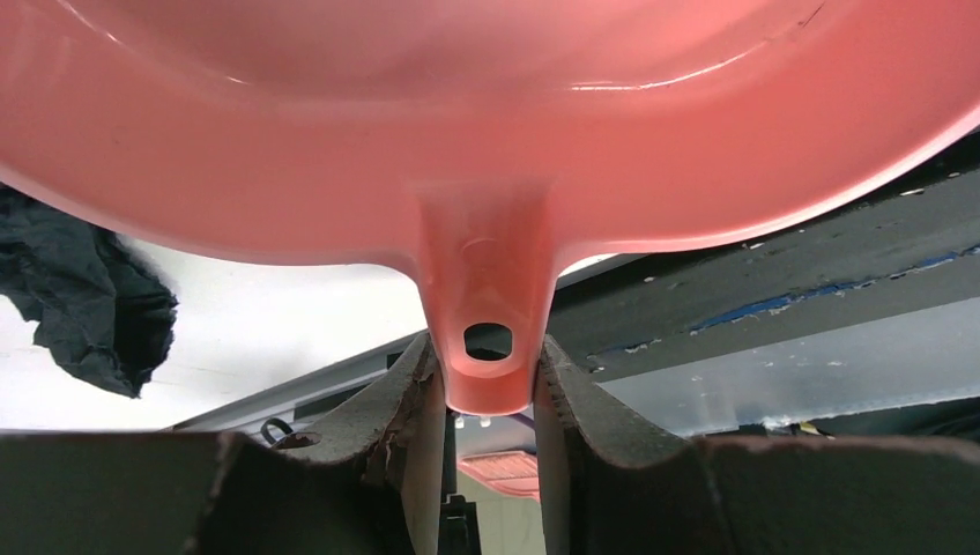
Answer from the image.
Q: Are my fingertips within 100 mm of the pink dustpan at (467, 143)? Write 1 for yes and 0 for no.
A: 1
